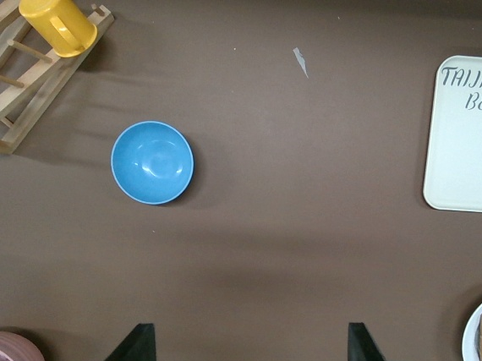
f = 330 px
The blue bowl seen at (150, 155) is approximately 0.131 meters in width.
